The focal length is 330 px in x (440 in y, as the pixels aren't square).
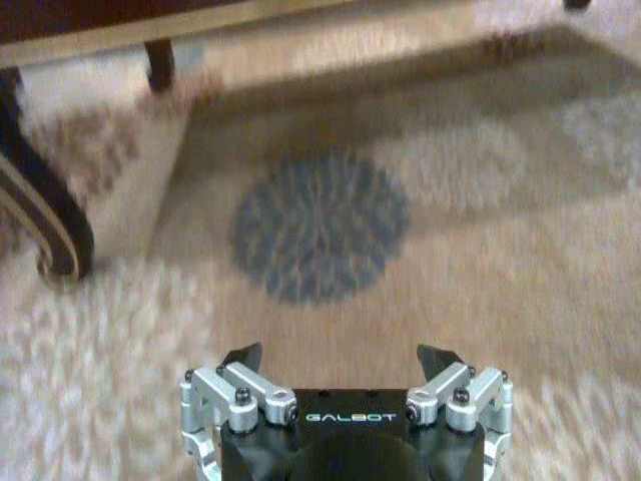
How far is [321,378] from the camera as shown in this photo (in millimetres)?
455

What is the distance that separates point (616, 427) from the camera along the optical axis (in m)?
0.386

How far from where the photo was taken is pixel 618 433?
382 millimetres

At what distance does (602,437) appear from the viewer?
15.00 inches
